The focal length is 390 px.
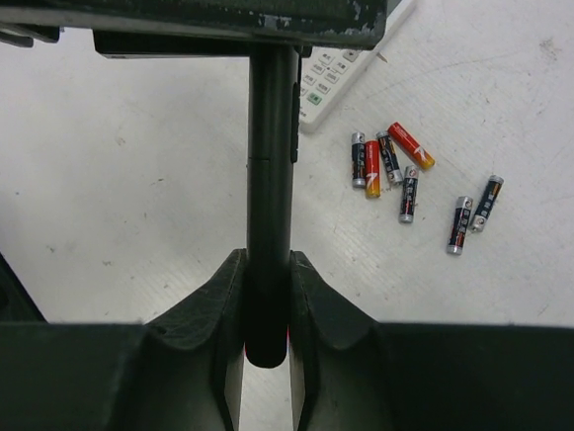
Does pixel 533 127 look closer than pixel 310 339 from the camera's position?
No

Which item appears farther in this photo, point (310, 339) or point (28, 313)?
point (28, 313)

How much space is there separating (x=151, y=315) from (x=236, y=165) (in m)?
0.134

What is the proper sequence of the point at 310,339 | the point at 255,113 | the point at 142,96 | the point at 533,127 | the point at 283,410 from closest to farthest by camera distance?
1. the point at 310,339
2. the point at 255,113
3. the point at 283,410
4. the point at 533,127
5. the point at 142,96

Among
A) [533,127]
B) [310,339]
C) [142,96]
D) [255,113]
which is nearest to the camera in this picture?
[310,339]

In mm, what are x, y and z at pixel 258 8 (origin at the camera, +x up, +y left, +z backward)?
(40, 6, -74)

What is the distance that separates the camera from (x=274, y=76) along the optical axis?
0.328ft

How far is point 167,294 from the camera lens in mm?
297

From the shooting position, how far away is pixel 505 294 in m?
0.274

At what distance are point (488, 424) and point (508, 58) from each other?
35.3cm

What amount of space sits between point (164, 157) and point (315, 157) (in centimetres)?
12.6

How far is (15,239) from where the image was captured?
319 mm

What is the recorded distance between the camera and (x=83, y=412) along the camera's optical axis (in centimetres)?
2.9

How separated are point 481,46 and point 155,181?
28.7 cm

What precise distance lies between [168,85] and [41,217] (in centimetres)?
15.7

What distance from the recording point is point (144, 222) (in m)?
0.311

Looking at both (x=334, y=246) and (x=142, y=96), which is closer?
(x=334, y=246)

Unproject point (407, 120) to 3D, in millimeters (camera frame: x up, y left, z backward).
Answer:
(75, -95, -308)

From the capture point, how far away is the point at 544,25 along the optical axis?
314 mm

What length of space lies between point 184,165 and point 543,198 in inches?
10.81

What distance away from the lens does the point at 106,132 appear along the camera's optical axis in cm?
33.2

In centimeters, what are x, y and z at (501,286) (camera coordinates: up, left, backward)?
(-4.9, -15.0, -27.5)

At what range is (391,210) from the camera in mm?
294
